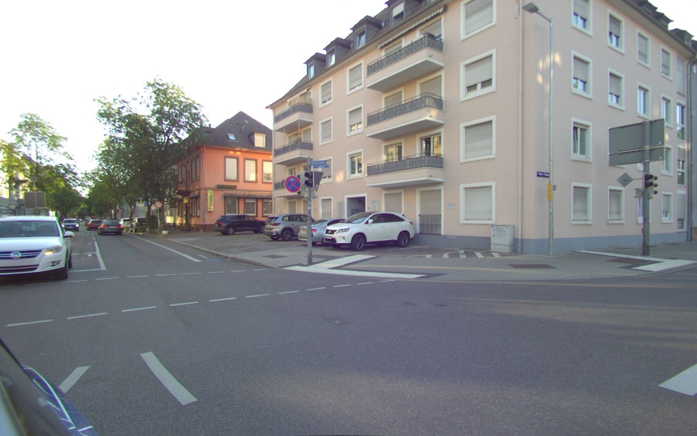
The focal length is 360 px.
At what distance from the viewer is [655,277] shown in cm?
921

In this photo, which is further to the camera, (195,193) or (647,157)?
(195,193)

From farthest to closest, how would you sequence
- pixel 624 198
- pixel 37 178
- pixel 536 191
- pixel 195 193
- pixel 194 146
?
pixel 37 178
pixel 195 193
pixel 194 146
pixel 624 198
pixel 536 191

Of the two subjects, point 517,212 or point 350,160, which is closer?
point 517,212

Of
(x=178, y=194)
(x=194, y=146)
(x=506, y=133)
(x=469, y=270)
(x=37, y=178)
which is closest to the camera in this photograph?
(x=469, y=270)

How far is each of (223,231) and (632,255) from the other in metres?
25.9

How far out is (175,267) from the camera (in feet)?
39.6

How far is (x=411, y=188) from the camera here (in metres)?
18.7

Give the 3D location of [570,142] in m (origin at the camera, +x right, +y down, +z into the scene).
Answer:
(9.31, -2.93, 14.83)

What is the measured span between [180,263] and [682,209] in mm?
27436

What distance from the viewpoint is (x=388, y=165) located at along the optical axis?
18.4 m

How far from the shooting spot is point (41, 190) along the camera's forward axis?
44.1 metres

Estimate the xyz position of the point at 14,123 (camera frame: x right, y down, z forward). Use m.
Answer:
(-40.68, -11.26, 44.87)

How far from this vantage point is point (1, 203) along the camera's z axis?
2287 inches

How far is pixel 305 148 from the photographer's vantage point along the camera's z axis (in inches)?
1049

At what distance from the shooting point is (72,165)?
47.0 m

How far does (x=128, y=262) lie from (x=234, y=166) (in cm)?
2490

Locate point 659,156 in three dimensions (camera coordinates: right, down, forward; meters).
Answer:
(11.97, -2.23, 13.71)

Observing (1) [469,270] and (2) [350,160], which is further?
(2) [350,160]

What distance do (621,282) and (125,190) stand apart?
172ft

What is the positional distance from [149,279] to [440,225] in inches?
495

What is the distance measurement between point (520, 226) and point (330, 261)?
7.39 m

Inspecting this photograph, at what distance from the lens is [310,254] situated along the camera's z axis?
48.5 feet
